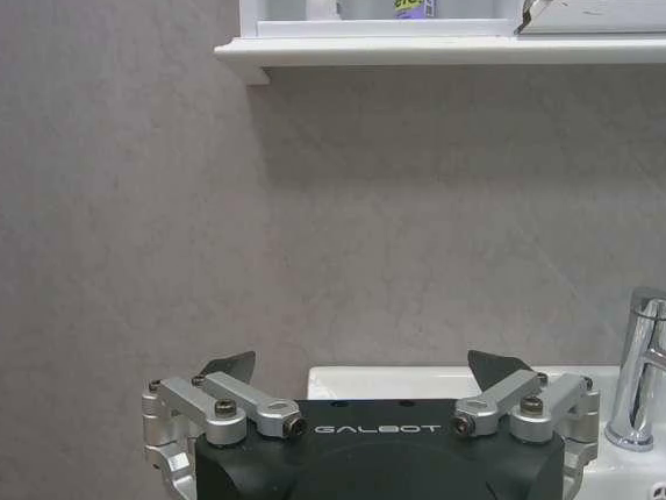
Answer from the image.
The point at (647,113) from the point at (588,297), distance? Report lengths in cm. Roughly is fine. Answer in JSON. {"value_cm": 24}
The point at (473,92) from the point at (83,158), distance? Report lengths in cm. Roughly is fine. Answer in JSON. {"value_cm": 50}
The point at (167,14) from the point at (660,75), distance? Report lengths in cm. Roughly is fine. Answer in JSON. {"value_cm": 60}
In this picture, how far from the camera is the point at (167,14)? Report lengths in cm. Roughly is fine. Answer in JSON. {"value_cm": 56}
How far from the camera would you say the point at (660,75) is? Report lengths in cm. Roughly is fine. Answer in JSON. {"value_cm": 54}
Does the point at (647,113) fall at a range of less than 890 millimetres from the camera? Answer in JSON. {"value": true}
